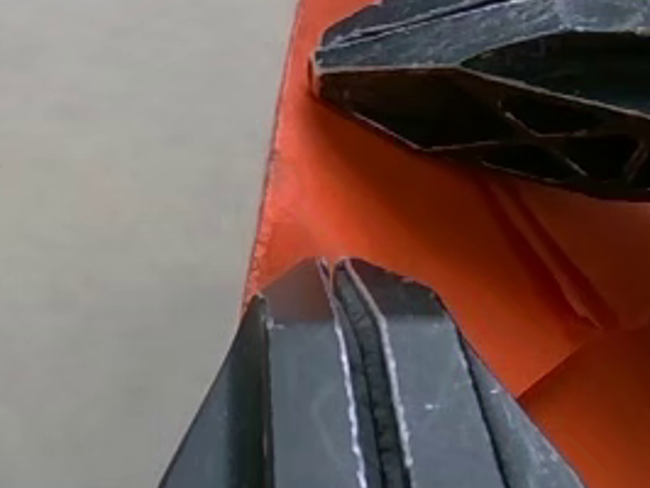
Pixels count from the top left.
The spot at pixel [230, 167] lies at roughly 12 centimeters from the camera.
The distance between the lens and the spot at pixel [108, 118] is 11 centimeters.
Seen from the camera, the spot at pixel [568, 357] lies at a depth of 12 centimeters.
